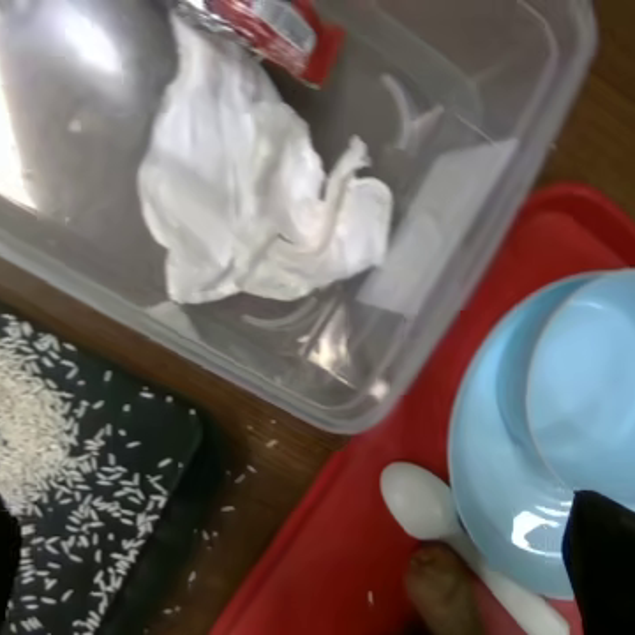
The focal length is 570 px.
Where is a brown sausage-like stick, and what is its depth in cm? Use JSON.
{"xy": [443, 582], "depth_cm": 29.6}
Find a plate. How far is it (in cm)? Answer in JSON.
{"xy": [489, 463], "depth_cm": 32.2}
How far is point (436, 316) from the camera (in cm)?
20.5
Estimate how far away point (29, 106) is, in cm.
26.5
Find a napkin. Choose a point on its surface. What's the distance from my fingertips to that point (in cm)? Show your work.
Where the fingertips would meet: pixel (285, 522), depth ≈ 9.5 cm
Napkin: pixel (254, 194), depth ≈ 26.3 cm
Ahead = object depth - fingertip depth = 26.3 - 9.5 = 16.8 cm
Right of the fingertips ≈ -1.6 cm
Down from the fingertips ≈ -9.1 cm
Total distance = √(ahead² + right² + down²) = √(16.8² + (-1.6)² + (-9.1)²) = 19.2 cm
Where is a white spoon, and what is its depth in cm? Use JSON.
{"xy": [422, 503], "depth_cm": 31.2}
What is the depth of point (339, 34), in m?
0.28
